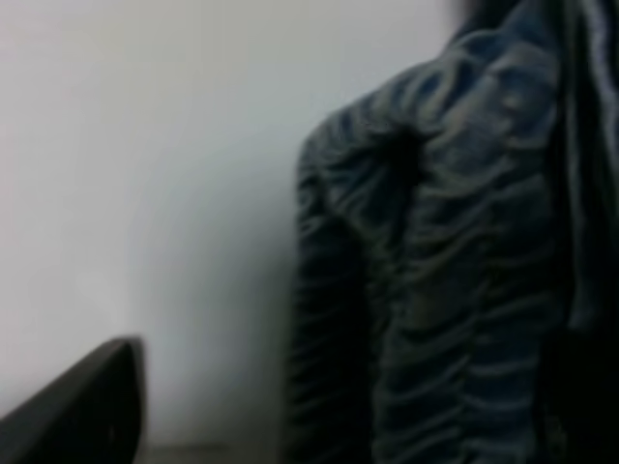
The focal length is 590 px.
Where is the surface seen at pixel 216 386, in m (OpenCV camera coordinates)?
(-0.019, 0.032, 0.122)

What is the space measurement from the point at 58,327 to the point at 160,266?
0.069 feet

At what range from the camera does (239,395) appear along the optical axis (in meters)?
0.124

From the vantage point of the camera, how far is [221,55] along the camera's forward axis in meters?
0.118

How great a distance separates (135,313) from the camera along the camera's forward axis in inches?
4.50

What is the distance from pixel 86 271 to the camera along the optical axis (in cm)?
11.0

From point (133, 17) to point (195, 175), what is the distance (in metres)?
0.031

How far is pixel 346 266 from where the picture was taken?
0.394ft

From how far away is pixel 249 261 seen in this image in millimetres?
123

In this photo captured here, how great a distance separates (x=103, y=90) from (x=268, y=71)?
0.033m

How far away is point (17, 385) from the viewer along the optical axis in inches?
4.21

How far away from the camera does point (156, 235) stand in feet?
0.377

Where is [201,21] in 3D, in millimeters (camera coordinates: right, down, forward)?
(-21, -41, 116)

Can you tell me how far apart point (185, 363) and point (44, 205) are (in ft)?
0.134

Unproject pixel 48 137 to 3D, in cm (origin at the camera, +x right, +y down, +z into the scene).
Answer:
(-4.6, -1.7, 10.6)

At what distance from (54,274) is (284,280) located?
4.5cm

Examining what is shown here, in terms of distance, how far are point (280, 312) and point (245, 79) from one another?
49 mm

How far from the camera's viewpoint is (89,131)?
10.9 centimetres
